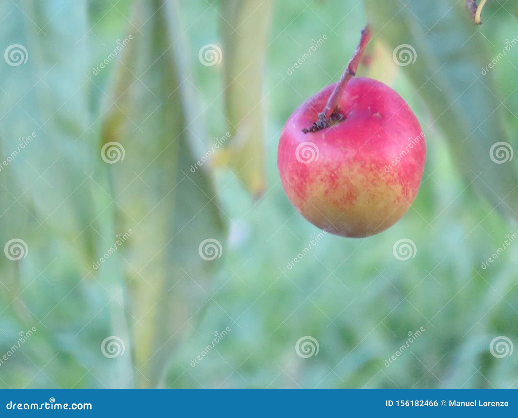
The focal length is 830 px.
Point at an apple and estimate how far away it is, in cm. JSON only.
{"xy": [352, 154], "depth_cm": 25.2}
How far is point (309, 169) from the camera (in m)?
0.257
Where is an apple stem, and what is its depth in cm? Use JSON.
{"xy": [341, 86], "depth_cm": 24.4}
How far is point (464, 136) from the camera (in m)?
0.270
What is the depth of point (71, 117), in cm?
29.3
